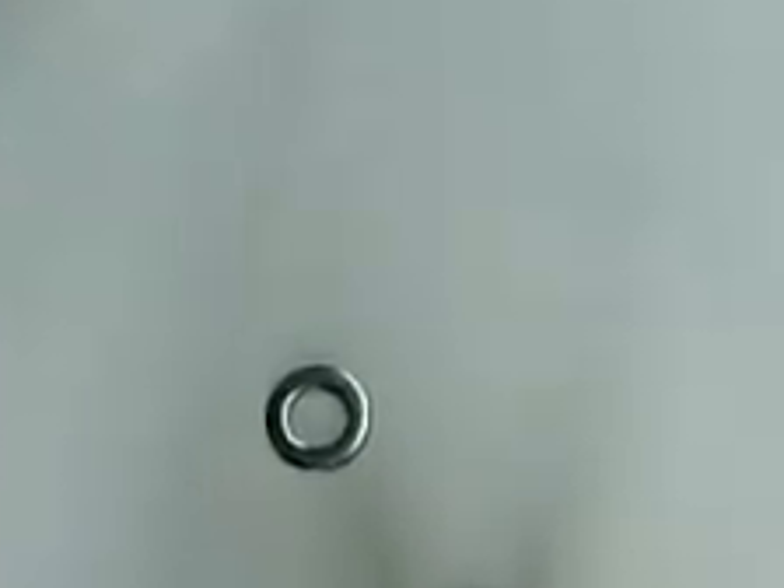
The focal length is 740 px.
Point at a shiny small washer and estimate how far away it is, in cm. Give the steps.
Position in the image: (316, 379)
Endpoints: (318, 365), (318, 470)
Span in the image = 470 - 365 = 105 px
Actual span ≈ 1.9 cm
Distance = focal length × actual span / span in the image = 740 × 1.9 / 105 = 13.4 cm
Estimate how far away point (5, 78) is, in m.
0.153
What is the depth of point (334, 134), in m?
0.148
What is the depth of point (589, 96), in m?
0.151
